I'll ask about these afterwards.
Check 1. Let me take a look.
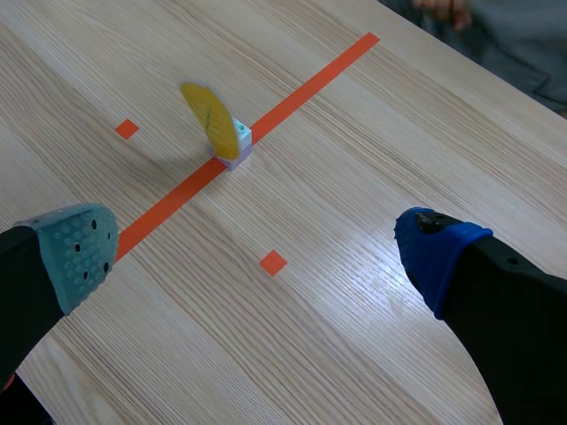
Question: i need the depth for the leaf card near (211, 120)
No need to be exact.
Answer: 0.31 metres

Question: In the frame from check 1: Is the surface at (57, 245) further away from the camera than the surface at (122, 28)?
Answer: no

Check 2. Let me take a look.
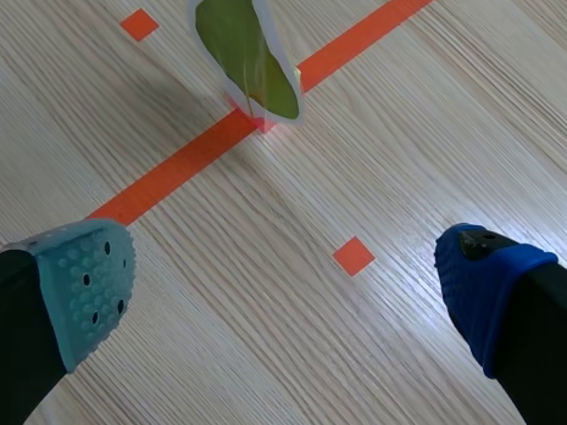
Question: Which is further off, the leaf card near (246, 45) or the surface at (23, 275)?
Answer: the leaf card near (246, 45)

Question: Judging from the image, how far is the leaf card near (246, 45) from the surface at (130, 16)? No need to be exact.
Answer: 0.13 metres

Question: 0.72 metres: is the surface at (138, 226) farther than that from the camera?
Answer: no

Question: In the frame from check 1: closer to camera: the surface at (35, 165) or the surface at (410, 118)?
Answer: the surface at (35, 165)

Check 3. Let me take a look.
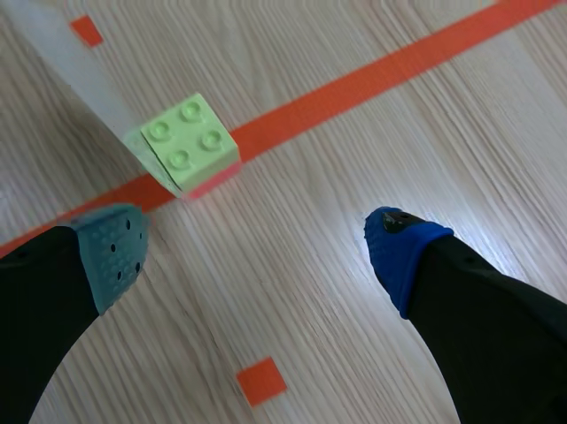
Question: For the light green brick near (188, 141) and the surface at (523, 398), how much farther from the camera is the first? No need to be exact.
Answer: 0.09 metres

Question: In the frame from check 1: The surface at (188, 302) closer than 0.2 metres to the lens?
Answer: no

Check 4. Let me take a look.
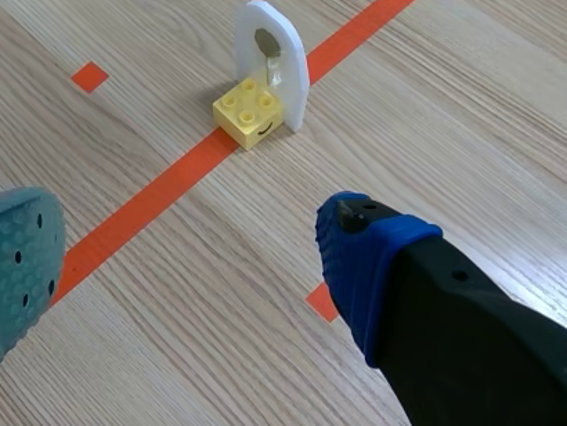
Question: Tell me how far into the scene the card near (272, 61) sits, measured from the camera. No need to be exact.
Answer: 0.31 metres

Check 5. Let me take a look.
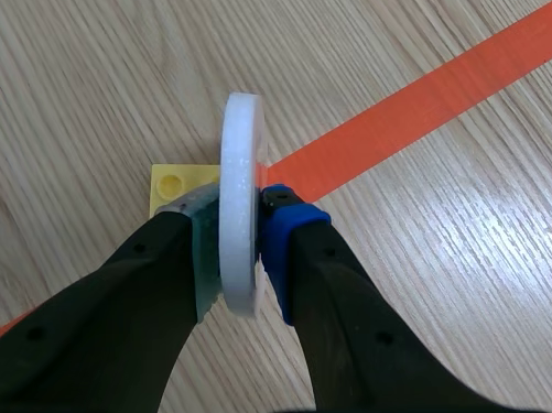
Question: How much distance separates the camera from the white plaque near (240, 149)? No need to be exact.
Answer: 0.10 metres

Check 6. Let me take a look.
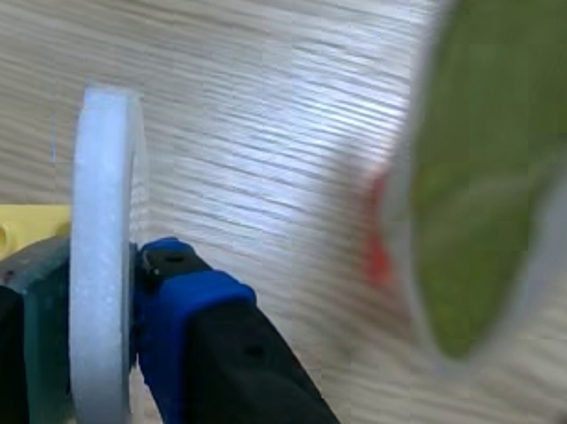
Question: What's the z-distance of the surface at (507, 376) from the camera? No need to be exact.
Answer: 0.21 metres

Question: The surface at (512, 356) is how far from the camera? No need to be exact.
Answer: 0.21 metres

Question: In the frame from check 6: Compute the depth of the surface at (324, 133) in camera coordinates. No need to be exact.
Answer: 0.22 metres

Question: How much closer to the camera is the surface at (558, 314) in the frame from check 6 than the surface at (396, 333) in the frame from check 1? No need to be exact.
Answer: 0.10 metres

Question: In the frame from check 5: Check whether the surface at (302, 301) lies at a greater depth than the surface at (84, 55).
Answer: no

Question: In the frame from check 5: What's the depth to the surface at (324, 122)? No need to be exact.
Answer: 0.16 metres

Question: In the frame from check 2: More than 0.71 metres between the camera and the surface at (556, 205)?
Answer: no

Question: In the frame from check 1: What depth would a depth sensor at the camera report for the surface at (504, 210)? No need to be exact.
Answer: 0.38 metres

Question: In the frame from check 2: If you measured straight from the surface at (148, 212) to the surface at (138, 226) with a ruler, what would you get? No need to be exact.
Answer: 0.01 metres

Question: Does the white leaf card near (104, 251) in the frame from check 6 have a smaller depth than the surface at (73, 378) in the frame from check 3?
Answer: yes

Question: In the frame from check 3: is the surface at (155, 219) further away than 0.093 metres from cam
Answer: yes

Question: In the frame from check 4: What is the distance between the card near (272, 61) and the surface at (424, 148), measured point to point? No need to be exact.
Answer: 0.11 metres

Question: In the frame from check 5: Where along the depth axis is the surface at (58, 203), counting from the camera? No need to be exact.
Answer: 0.17 metres

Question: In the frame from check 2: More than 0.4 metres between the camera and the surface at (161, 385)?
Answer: no

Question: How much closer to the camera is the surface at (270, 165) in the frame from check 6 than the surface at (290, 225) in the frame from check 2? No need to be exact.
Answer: 0.09 metres

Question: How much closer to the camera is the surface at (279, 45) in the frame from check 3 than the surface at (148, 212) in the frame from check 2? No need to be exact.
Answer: 0.10 metres

